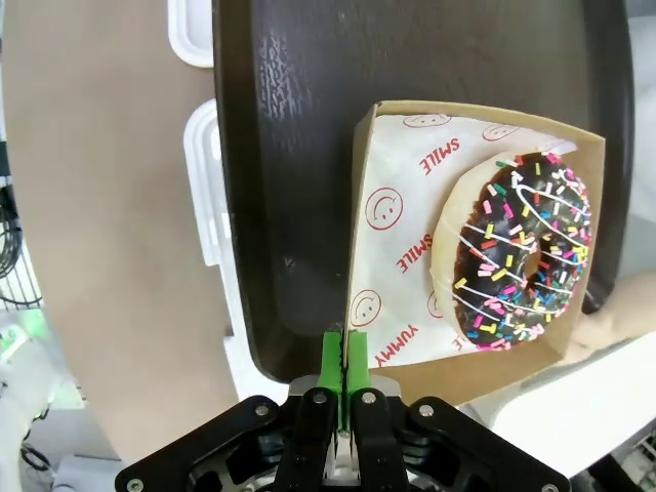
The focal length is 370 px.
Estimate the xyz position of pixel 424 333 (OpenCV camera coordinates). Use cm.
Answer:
(4.7, 3.8, 17.6)

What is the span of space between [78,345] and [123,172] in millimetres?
259

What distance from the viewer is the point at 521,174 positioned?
0.424ft

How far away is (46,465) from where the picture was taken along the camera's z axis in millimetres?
1543

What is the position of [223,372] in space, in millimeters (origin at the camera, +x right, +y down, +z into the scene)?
(-148, 165, 493)

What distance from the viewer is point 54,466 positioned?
1.555 metres

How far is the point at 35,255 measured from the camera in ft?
1.243

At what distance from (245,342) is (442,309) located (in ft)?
1.173

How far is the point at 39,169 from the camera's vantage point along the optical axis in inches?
13.70

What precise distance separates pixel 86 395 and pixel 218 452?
0.539 metres

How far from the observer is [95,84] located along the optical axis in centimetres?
33.4

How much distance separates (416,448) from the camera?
9.4 cm

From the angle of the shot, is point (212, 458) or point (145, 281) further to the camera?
point (145, 281)

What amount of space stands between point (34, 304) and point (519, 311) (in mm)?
747

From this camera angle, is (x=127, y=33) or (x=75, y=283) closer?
(x=127, y=33)

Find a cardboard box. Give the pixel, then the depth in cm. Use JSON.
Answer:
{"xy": [391, 235], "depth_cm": 15.0}

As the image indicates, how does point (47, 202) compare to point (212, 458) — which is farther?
point (47, 202)

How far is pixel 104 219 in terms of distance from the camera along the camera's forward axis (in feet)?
1.277
